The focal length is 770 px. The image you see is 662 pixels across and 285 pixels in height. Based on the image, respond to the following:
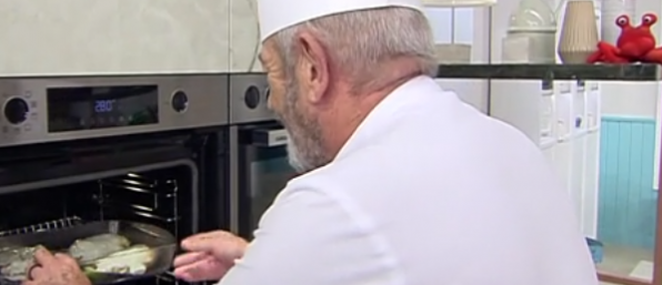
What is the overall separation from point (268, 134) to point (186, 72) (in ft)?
0.76

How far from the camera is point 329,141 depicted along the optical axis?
1.04 meters

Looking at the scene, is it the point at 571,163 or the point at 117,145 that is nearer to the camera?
the point at 117,145

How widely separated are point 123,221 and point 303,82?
60 centimetres

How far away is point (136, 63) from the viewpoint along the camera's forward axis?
1220mm

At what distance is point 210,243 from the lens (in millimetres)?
1279

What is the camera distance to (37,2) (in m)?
1.06

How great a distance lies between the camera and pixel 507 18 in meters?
3.89

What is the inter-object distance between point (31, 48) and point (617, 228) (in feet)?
18.1

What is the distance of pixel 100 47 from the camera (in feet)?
3.80

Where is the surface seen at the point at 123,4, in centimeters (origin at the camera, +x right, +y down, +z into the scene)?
(-33, -22, 119)

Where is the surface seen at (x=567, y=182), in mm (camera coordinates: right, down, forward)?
(1429, 249, 4928)

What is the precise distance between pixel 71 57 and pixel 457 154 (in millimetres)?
591

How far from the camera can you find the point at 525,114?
4.12 metres

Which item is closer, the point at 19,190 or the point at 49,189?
the point at 19,190

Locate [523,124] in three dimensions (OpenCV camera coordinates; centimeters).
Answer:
(97, -9, 411)

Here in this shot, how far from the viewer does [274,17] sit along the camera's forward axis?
1.06 metres

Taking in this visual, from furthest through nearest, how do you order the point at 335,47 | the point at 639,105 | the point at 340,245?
the point at 639,105 > the point at 335,47 > the point at 340,245

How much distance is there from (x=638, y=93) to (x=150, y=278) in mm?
4987

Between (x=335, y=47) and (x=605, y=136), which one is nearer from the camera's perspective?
(x=335, y=47)

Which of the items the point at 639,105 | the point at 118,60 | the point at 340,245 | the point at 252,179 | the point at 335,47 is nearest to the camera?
the point at 340,245

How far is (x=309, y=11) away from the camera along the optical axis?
102 cm

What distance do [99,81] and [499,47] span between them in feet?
9.62
